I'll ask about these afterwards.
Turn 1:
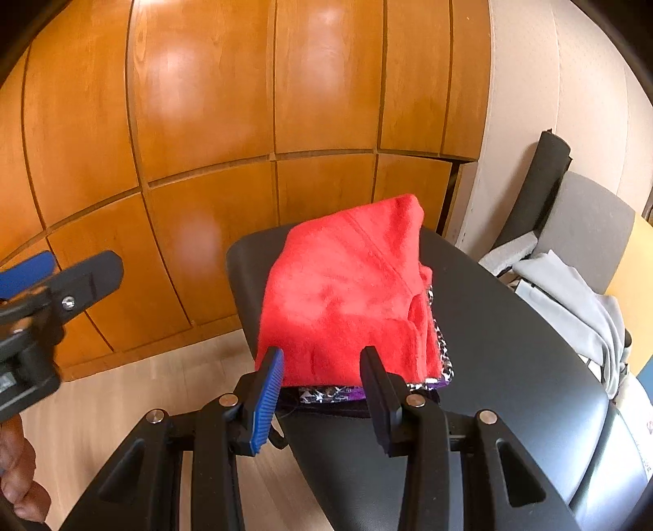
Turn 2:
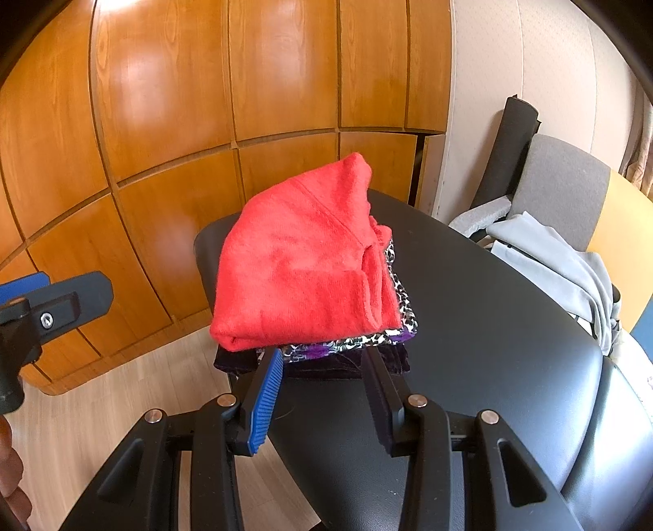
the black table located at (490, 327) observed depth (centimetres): 33.0
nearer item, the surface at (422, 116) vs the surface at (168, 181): surface at (168, 181)
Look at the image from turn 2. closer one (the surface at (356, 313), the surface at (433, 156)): surface at (356, 313)
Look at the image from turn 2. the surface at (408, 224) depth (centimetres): 54.9
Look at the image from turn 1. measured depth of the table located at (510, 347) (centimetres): 34.8
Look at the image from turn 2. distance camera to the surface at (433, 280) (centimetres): 41.1
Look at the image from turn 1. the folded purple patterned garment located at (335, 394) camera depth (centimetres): 26.0
